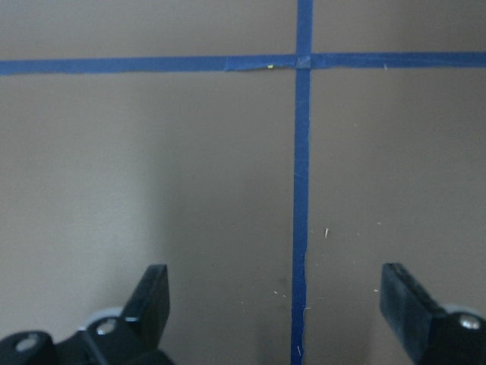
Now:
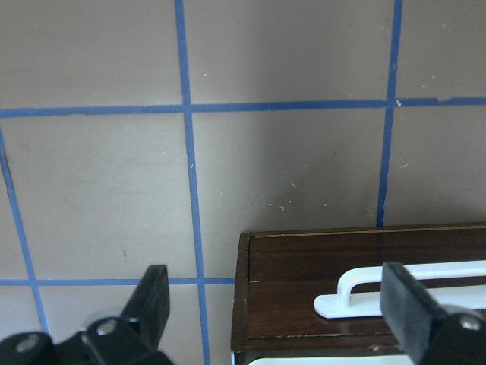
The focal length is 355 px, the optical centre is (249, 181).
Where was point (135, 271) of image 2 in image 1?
out of view
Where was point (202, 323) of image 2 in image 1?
out of view
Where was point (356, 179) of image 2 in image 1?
out of view
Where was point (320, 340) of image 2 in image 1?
out of view
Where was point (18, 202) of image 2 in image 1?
out of view
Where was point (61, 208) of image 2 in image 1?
out of view
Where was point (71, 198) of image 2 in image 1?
out of view
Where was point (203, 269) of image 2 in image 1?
out of view
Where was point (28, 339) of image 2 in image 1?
on the gripper
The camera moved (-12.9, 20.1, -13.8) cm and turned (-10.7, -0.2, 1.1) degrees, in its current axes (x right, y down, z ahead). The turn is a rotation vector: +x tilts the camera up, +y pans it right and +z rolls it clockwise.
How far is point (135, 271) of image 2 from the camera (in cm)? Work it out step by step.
In image 1: out of view, so can't triangulate
Depth: about 49.2 cm
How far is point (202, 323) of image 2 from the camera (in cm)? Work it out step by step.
In image 1: out of view, so can't triangulate
Depth: about 51.4 cm
